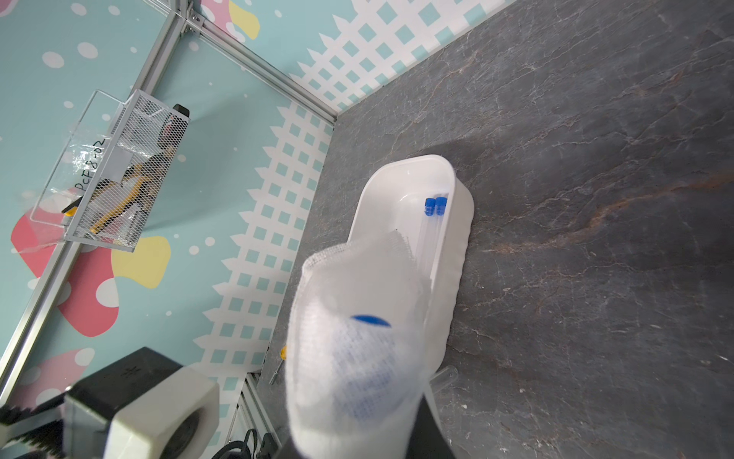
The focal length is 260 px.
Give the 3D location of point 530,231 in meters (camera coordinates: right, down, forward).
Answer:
(0.170, 0.009, 0.256)

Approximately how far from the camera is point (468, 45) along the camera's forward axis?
0.412 meters

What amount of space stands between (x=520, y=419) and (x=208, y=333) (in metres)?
0.667

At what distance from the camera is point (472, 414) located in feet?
0.805

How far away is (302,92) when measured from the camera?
2.467 ft

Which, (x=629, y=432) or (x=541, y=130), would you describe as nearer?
(x=629, y=432)

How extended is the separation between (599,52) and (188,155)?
0.738 metres

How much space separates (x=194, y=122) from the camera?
0.615 metres

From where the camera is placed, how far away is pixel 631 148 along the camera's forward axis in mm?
215

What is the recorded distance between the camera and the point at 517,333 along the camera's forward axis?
23.8cm

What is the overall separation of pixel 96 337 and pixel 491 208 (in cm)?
75.5

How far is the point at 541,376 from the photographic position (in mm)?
215

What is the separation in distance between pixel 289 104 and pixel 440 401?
0.757 m

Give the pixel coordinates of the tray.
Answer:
[459,254]

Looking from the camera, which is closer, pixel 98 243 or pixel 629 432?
pixel 629 432

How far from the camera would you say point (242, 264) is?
679 millimetres

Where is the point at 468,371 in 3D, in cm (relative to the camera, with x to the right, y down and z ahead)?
(11.0, 14.1, 26.1)

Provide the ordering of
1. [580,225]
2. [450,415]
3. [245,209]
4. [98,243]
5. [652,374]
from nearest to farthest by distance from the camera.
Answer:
[652,374]
[580,225]
[450,415]
[98,243]
[245,209]
